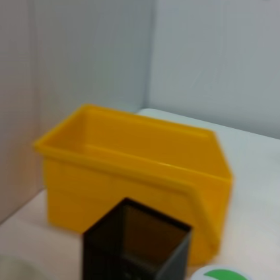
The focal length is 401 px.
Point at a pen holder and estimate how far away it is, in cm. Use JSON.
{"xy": [137, 240], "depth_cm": 40.4}
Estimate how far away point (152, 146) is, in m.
0.55
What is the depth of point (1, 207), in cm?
51.0
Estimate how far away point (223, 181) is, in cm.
52.8
